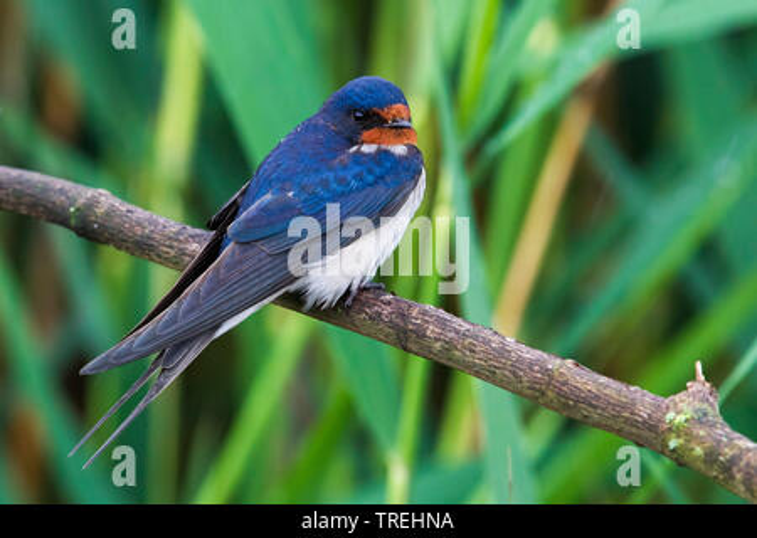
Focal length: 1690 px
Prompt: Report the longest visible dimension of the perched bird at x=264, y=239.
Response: I'd put the perched bird at x=264, y=239 at 0.165 m.

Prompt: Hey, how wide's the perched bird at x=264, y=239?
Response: The perched bird at x=264, y=239: about 0.054 m.

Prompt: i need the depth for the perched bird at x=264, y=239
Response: Its depth is about 0.572 m.

